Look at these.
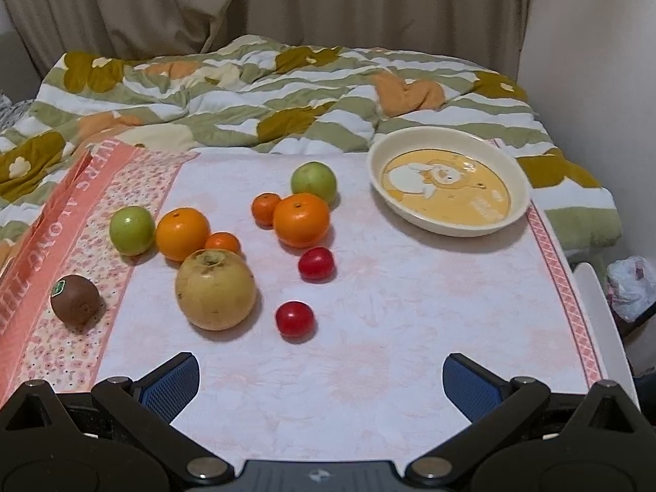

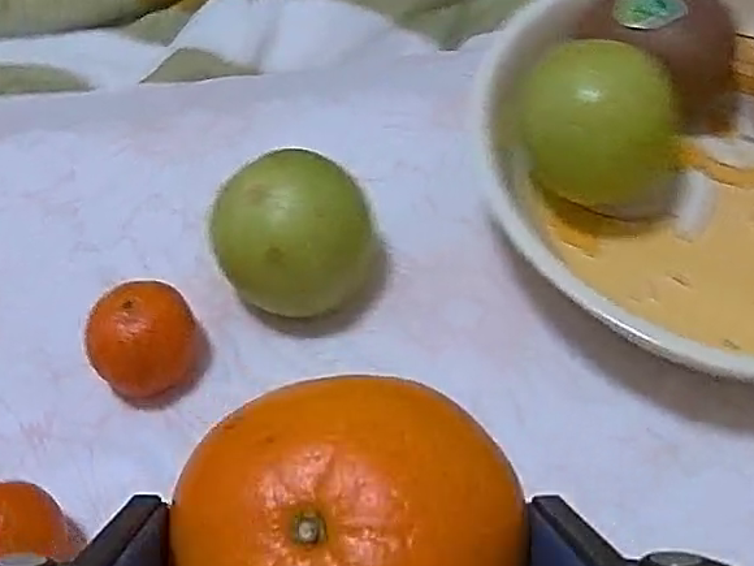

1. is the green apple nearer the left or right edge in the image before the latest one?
Left
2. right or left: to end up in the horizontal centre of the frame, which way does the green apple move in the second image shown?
Left
